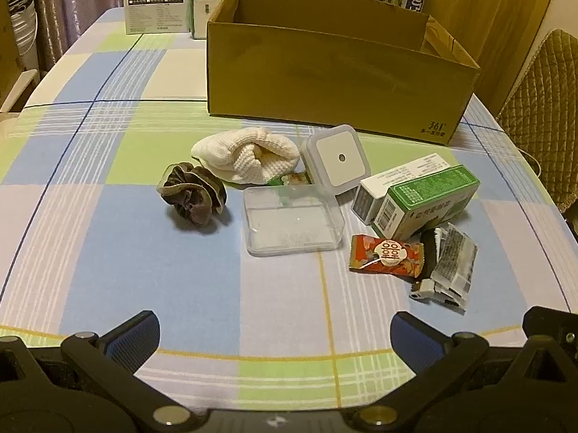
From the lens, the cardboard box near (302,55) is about 357 mm away.
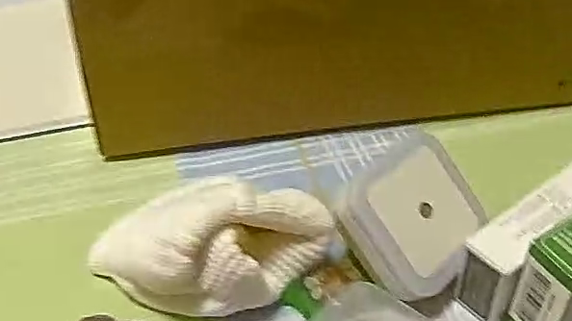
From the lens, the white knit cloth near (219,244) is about 298 mm away.
